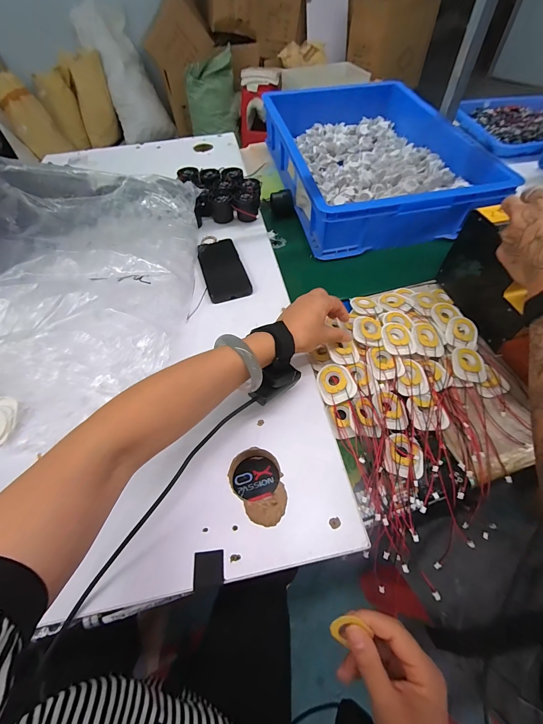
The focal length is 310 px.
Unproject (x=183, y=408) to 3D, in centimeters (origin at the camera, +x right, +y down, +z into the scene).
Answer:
(-8.2, 4.4, 28.6)

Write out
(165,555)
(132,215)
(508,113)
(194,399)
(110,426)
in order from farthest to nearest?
(508,113), (132,215), (165,555), (194,399), (110,426)

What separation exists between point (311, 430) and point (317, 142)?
86.0 cm

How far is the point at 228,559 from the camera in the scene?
0.32 meters

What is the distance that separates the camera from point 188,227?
2.030 feet

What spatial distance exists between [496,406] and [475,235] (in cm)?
26.3

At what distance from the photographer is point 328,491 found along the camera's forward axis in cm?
35.3

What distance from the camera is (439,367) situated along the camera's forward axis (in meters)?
0.46

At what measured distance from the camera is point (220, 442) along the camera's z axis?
1.262ft

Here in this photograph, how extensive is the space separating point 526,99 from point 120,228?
1.32 meters

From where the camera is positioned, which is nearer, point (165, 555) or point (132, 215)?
point (165, 555)

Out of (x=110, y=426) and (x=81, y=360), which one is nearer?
(x=110, y=426)

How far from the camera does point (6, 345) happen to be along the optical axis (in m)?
0.38

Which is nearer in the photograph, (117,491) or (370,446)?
(117,491)

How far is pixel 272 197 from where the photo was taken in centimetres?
75.5

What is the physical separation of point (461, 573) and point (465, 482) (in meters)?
0.17

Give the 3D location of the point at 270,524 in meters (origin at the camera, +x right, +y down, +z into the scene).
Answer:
(-0.001, 0.179, 0.336)

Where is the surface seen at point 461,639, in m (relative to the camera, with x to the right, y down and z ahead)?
(0.265, 0.389, 0.427)

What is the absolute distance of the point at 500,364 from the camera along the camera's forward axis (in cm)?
47.7

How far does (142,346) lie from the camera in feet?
1.38

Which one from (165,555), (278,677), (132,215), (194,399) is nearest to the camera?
(194,399)

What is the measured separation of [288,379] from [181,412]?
143mm

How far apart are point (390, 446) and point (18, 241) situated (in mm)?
652
